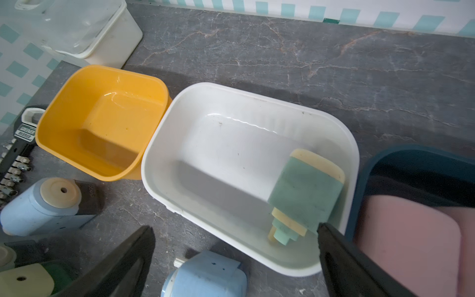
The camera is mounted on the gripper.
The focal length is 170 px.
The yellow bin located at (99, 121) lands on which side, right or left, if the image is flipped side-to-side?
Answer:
Right.
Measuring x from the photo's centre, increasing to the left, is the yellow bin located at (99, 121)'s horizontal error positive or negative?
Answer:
Positive.
